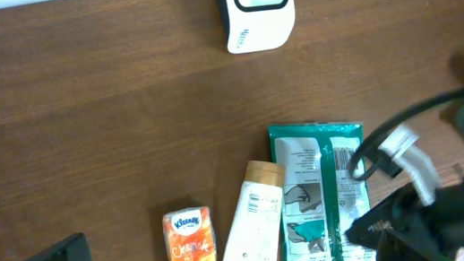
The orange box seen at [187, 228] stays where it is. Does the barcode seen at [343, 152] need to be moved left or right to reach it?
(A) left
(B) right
A
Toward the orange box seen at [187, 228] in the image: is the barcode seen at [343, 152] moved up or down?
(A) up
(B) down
B
